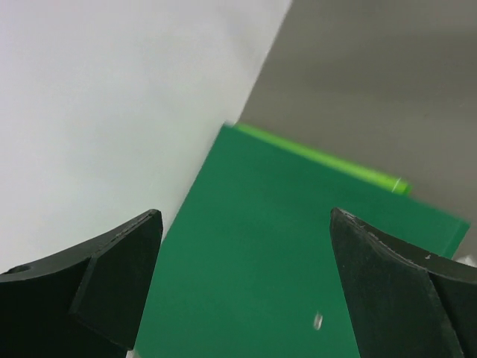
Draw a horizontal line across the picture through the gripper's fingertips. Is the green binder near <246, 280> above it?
no
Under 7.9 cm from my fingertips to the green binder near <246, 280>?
no
